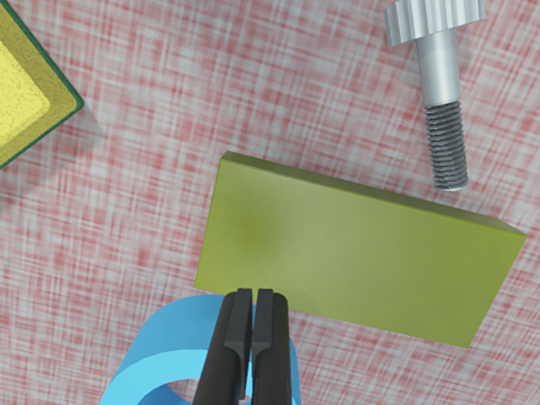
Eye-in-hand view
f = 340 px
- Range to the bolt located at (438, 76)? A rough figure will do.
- 15 centimetres.
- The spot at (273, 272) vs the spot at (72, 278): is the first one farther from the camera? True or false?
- False.
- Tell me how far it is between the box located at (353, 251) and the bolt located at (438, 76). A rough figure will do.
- 9 centimetres.
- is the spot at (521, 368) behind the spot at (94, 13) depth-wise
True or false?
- True.
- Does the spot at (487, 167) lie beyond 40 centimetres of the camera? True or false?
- False.
